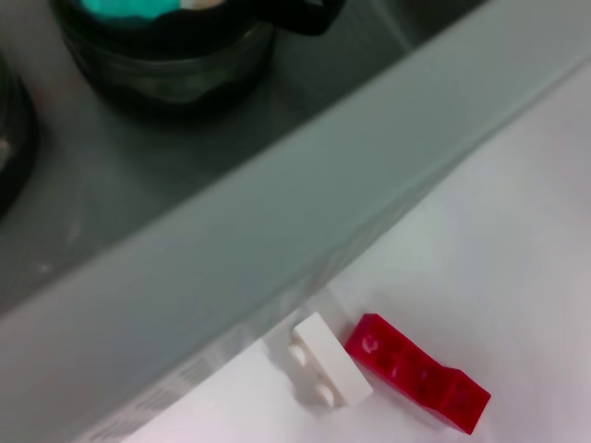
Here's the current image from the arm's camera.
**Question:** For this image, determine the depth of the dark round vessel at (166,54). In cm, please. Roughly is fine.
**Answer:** Around 16 centimeters

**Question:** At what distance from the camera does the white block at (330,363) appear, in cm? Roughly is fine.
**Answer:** Around 18 centimeters

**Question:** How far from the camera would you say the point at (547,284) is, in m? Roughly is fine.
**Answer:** Around 0.21 meters

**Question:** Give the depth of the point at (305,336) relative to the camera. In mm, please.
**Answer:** Around 182 millimeters

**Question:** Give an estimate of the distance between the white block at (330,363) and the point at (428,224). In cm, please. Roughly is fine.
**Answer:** Around 7 centimeters

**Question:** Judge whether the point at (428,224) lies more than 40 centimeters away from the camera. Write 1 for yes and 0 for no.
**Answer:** 0

